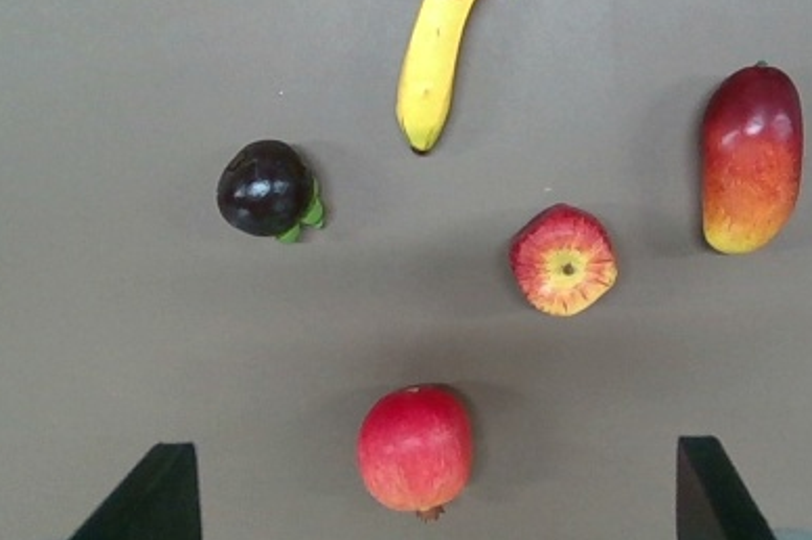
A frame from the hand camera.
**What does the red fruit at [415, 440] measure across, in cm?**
Looks like 7.2 cm.

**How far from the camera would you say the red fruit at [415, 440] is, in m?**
0.509 m, roughly.

